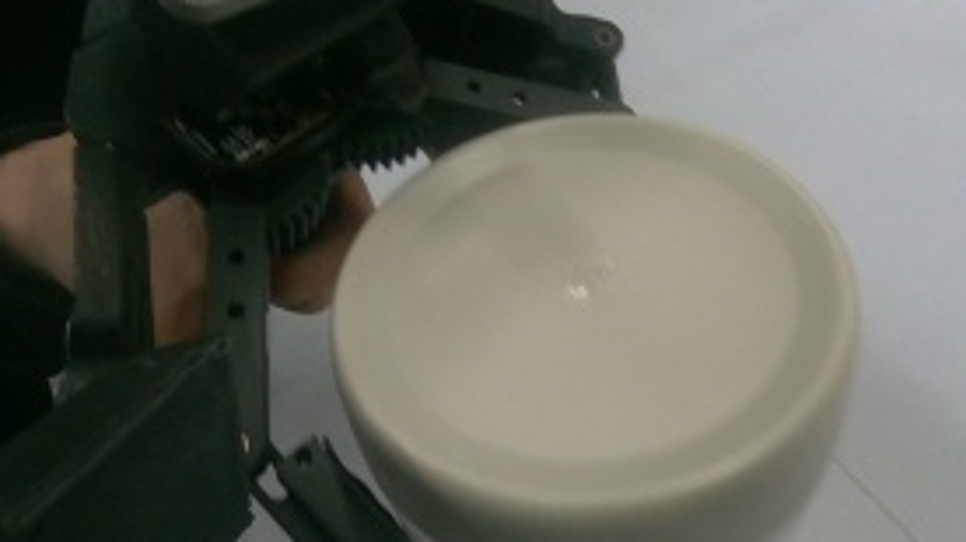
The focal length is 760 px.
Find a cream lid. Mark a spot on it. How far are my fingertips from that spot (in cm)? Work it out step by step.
Where the fingertips would meet: pixel (608, 358), depth ≈ 11.2 cm
Cream lid: pixel (596, 298), depth ≈ 11.3 cm
Forward = object depth − fingertip depth = 11.3 − 11.2 = 0.1 cm
Right of the fingertips ≈ -0.2 cm
Down from the fingertips ≈ -0.9 cm
Distance = √(forward² + right² + down²) = √(0.1² + (-0.2)² + (-0.9)²) = 0.9 cm
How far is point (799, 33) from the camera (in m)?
0.444
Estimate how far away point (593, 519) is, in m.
0.094
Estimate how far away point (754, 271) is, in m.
0.114
